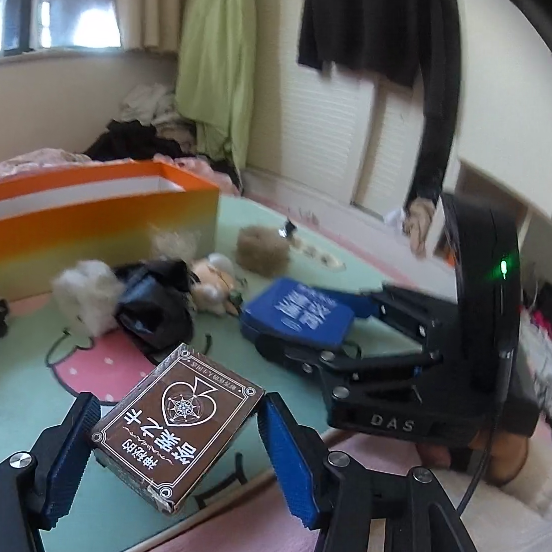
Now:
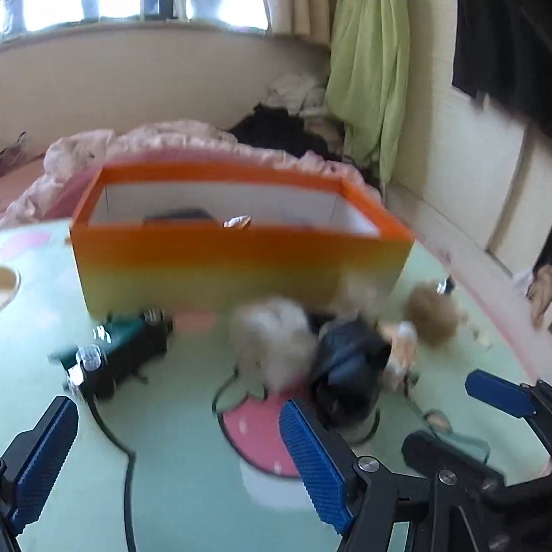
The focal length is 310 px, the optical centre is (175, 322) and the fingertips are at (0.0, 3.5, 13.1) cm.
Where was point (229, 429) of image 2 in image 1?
[61, 375]
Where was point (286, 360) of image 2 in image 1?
[95, 303]
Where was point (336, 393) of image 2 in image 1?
[135, 315]
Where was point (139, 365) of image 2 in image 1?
out of view
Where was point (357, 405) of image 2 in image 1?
[157, 321]
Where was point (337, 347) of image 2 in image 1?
[133, 280]
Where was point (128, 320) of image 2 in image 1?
out of view
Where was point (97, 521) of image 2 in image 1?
out of view
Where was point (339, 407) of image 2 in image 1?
[143, 327]
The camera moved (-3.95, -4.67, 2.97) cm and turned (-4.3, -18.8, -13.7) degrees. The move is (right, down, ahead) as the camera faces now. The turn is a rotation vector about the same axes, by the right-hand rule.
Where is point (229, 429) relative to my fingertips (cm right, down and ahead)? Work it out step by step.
In image 1: (61, 375)
Lens distortion: small
With the camera's turn undone = (61, 375) rotated by (4.3, 18.8, 13.7) degrees = (161, 334)
Disparity in y = 334 − 429 = -95 px
Pixels from centre = 334 − 322 = 12 px
Depth = (focal length × move down − pixels from centre × move ahead) ÷ disparity = (310 × (-4.67) − 12 × 2.97) ÷ (-95) = (-1447.7 − 35.64) ÷ (-95) = -1483.34 ÷ (-95) = 15.6 cm
Right of the camera ≈ 2.9 cm
Down from the camera ≈ 5.7 cm
From the fingertips = (right, down, depth) − fingertips = (2.9, 5.7, 15.6) − (0.0, 3.5, 13.1) = (2.9, 2.2, 2.5) cm
Would closing now pinch that exact spot? no
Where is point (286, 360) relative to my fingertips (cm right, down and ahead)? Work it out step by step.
In image 1: (95, 303)
Lens distortion: small
With the camera's turn undone = (95, 303) rotated by (4.3, 18.8, 13.7) degrees = (207, 274)
Disparity in y = 274 − 360 = -86 px
Pixels from centre = 274 − 322 = -48 px
Depth = (focal length × move down − pixels from centre × move ahead) ÷ disparity = (310 × (-4.67) − (-48) × 2.97) ÷ (-86) = (-1447.7 − (-142.56)) ÷ (-86) = -1305.14 ÷ (-86) = 15.2 cm
Right of the camera ≈ 5.7 cm
Down from the camera ≈ 2.0 cm
From the fingertips = (right, down, depth) − fingertips = (5.7, 2.0, 15.2) − (0.0, 3.5, 13.1) = (5.7, -1.5, 2.1) cm
Would closing now pinch that exact spot? no
